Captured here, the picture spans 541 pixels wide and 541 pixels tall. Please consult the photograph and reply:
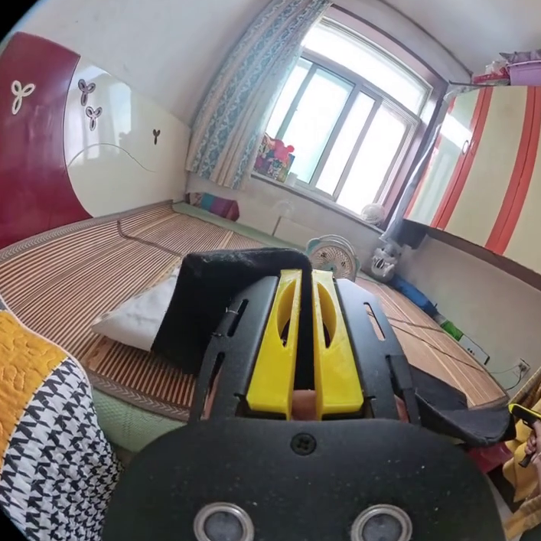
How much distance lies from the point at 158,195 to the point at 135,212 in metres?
0.342

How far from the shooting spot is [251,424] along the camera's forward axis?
0.051 m

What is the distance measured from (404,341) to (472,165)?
1.513 meters

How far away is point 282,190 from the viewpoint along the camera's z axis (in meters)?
2.061

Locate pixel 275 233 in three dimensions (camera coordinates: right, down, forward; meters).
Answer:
(0.049, -0.377, 2.207)

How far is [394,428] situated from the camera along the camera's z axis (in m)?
0.042

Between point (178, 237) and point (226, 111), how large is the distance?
4.203 feet

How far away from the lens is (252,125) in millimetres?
1751

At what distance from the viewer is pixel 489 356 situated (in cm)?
101.3

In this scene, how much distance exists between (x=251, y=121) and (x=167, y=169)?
87.7 centimetres

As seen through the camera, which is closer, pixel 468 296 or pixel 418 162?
pixel 468 296

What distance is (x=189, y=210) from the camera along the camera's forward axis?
187.8 cm

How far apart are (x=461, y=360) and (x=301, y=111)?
2.687 m

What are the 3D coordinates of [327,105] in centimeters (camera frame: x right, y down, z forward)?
(55.8, -185.4, 195.4)

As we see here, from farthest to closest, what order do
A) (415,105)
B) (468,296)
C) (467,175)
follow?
(415,105), (468,296), (467,175)

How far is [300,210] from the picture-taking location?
2.133 metres

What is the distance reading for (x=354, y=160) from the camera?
7.328 feet

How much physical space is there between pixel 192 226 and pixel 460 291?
2389mm

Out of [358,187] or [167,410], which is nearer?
[167,410]

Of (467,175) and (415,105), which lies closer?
(467,175)

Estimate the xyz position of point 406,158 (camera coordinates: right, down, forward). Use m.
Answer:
(1.596, -1.413, 2.074)

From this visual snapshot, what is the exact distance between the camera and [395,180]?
87.69 inches

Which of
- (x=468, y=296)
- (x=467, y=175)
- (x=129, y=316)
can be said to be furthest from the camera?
(x=468, y=296)
